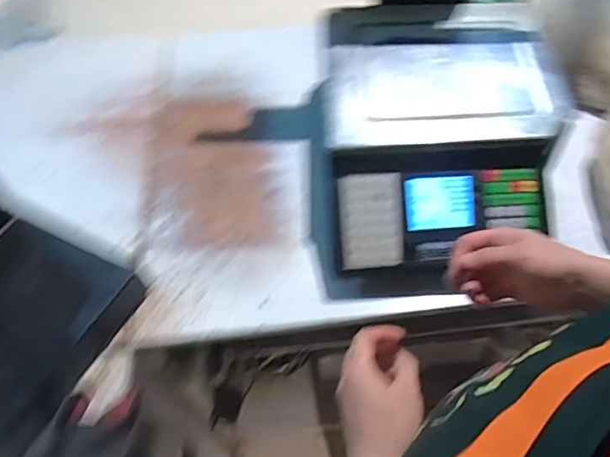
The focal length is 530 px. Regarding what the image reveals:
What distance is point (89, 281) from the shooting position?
2.374 feet

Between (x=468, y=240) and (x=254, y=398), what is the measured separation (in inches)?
36.74

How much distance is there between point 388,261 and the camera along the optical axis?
0.711m

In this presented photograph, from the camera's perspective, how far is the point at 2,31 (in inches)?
63.20

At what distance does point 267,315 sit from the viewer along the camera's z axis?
73.3 cm

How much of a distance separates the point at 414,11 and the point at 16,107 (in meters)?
0.649

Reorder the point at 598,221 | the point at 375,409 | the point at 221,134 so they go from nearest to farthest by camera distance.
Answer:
the point at 375,409, the point at 598,221, the point at 221,134

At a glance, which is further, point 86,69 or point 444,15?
point 86,69

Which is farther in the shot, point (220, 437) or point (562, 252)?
point (220, 437)

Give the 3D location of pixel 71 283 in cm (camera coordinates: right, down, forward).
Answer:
(-28.7, 6.7, 72.0)

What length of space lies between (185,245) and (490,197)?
0.439 m

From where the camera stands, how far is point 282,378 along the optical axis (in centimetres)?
136.7

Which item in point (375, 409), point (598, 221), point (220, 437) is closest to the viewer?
point (375, 409)

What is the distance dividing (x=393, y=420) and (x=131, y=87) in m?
0.756

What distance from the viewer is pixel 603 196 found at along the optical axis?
0.744 m

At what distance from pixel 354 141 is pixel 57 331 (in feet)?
1.432

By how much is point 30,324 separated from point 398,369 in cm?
47.0

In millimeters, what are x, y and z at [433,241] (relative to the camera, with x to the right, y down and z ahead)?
(176, 17, 707)

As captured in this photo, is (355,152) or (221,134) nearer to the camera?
(355,152)

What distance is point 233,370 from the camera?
1.055m

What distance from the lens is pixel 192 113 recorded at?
936mm

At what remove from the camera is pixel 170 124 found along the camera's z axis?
0.937 m

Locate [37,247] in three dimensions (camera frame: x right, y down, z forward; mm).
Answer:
(-327, 21, 719)
